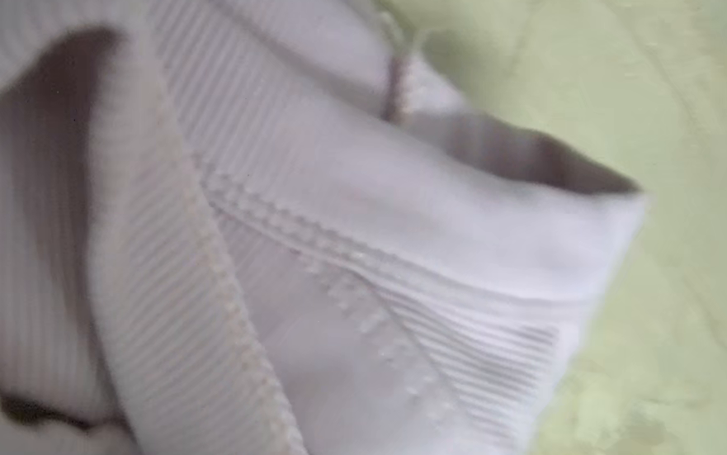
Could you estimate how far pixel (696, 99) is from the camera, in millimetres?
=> It's 236 millimetres away.
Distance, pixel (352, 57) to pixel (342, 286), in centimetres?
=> Around 3.8 centimetres, point to point.
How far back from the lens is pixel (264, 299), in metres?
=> Looks like 0.088 metres.
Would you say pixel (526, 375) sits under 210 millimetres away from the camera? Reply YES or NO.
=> YES
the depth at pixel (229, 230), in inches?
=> That's 3.4 inches.
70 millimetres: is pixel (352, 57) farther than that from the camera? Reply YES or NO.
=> YES
